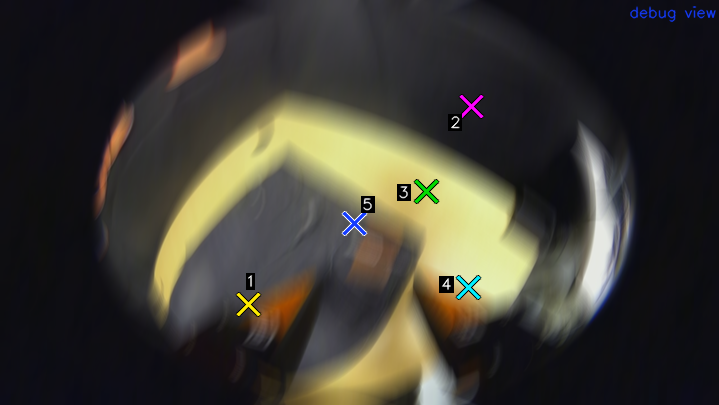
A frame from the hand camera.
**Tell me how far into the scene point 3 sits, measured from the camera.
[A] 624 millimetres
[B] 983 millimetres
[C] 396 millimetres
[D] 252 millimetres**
[D]

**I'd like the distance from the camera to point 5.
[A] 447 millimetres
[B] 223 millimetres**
[B]

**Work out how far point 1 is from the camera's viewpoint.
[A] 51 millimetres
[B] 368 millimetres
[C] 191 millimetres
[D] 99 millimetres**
[C]

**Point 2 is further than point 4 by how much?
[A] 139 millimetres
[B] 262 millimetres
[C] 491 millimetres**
[B]

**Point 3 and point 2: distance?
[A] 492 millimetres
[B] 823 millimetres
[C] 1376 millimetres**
[A]

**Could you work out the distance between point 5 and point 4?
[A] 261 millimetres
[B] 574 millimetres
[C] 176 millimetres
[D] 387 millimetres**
[C]

